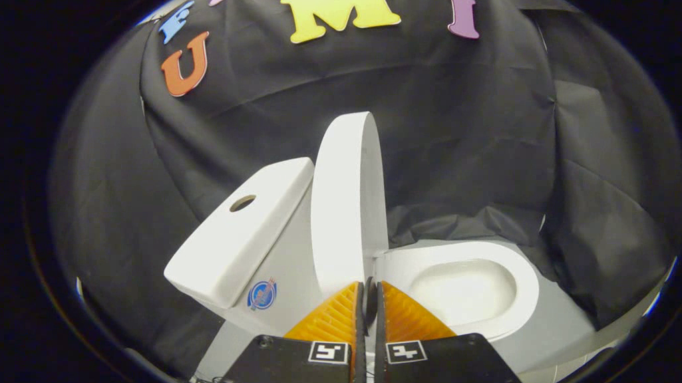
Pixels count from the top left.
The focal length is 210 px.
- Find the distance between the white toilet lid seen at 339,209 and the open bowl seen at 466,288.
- Roughly 53.4 cm in a straight line.
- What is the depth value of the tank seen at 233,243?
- Close to 21.2 cm.
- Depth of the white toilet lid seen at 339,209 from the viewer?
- Around 14.3 cm.
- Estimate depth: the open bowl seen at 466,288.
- I'd say 44.7 cm.
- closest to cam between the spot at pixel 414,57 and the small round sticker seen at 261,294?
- The small round sticker seen at 261,294 is closest.
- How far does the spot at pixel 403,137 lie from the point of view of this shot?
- Roughly 85.6 cm from the viewpoint.
